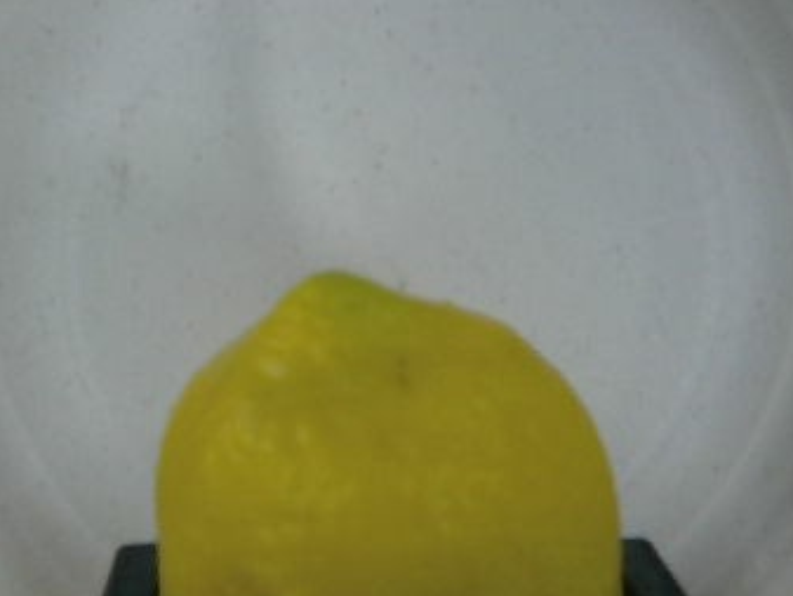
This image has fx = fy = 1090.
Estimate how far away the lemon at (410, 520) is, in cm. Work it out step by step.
Actual size ≈ 5.8 cm
Edges: (158, 520), (617, 520)
Size in the image = 617 - 158 = 459 px
Depth = focal length * actual size / size in the image = 1090 * 5.8 / 459 = 13.8 cm
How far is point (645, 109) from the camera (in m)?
0.19
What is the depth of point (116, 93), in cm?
18.7
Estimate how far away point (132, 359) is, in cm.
19.3
